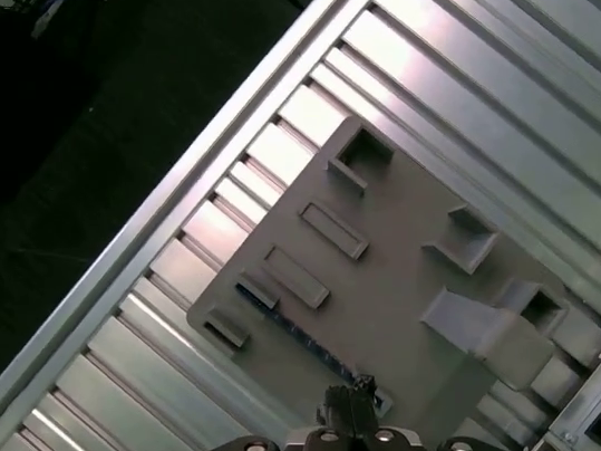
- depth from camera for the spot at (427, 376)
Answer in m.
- Estimated at 0.332 meters.
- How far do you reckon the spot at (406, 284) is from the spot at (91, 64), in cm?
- Estimated: 117.9 centimeters.
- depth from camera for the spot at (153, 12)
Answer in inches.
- Approximately 47.3 inches.
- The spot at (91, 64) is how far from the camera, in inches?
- I'd estimate 47.4 inches.
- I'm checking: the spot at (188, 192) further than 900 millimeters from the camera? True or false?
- False.
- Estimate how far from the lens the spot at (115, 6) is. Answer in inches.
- Depth: 47.6 inches.
